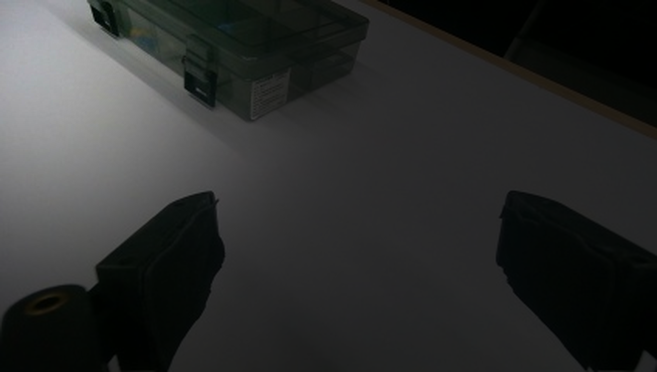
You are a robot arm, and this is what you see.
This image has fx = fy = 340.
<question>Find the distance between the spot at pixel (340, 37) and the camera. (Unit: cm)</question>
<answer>24.7 cm.</answer>
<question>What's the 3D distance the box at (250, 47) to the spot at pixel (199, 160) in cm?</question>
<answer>7.4 cm.</answer>
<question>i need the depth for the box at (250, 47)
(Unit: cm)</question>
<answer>20.0 cm.</answer>
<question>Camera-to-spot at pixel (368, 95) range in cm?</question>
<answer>28.4 cm.</answer>
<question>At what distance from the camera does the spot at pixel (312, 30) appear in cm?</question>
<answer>23.7 cm.</answer>
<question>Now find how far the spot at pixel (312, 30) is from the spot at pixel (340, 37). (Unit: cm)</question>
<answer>2.2 cm.</answer>
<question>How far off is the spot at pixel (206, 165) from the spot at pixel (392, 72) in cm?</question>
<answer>20.9 cm.</answer>
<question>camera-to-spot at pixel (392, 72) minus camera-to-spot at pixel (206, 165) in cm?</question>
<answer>13.0 cm.</answer>
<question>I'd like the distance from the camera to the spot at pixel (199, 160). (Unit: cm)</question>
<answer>19.5 cm.</answer>
